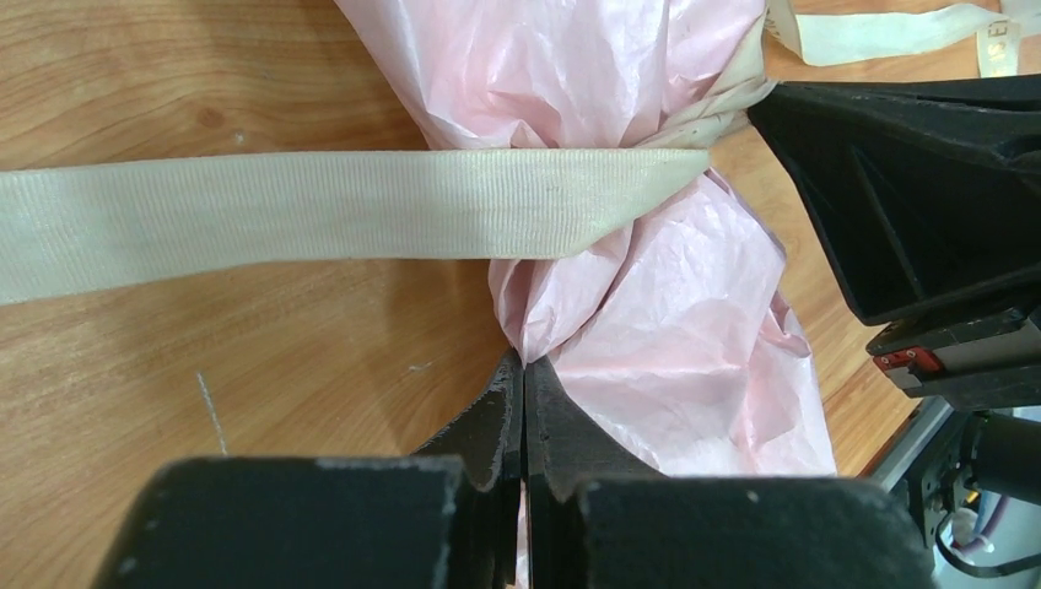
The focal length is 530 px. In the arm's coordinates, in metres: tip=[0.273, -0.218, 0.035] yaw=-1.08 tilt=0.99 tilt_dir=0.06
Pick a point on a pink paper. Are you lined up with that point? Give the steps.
Pink paper: at (656, 315)
Going straight down, the gripper lands at: (479, 350)
Error right in the picture ≈ 0.023 m
Error up in the picture ≈ 0.014 m
Picture right, in the arm's axes = (cos(yaw), sin(yaw)) = (cos(-1.08), sin(-1.08)) = (0.471, -0.882)
Picture up, in the arm's axes = (-sin(yaw), cos(yaw)) = (0.882, 0.471)
Move = error right × picture right + error up × picture up = 0.023 × (0.471, -0.882) + 0.014 × (0.882, 0.471) = (0.023, -0.014) m
New position = tip + move = (0.273, -0.218) + (0.023, -0.014) = (0.296, -0.232) m
Distance to move = √(0.023² + (-0.014)²) = 0.027 m
Lined up (within 0.02 m)? 0.027 ≥ 0.02, so no
